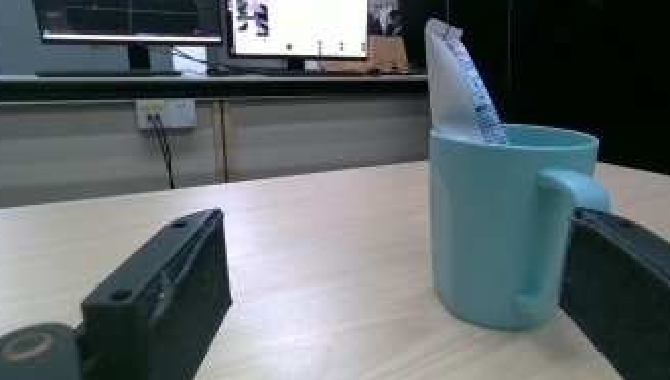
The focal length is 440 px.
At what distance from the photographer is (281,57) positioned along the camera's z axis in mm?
1845

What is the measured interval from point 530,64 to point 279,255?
124.1 cm

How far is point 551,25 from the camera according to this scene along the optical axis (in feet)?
4.068

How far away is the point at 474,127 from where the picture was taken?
228 mm

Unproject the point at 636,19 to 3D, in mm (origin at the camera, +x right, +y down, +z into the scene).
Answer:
(724, -410, 1038)

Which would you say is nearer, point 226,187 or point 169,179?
point 226,187

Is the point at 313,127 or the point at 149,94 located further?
the point at 313,127

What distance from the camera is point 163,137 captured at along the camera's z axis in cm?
139.5

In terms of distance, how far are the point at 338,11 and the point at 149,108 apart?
908 mm

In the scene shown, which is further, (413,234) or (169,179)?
(169,179)

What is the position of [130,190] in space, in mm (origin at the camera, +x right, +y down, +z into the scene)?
(-634, 1, 1393)

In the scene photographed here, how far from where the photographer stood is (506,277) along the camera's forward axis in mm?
213

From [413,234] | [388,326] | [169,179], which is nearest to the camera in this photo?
[388,326]

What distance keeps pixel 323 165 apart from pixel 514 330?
1.443 m

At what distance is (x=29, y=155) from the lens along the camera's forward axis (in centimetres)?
124.5

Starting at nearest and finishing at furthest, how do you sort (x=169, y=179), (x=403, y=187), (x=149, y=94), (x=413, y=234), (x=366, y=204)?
1. (x=413, y=234)
2. (x=366, y=204)
3. (x=403, y=187)
4. (x=149, y=94)
5. (x=169, y=179)

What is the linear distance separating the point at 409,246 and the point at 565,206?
157mm

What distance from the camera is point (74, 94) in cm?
122.1

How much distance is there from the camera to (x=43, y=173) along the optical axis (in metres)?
1.273

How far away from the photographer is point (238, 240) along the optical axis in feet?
1.183

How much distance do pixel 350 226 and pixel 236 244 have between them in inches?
3.92

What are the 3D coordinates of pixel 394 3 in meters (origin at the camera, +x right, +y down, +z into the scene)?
(0.305, -0.948, 2.259)

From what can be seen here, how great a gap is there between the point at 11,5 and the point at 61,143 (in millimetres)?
1185
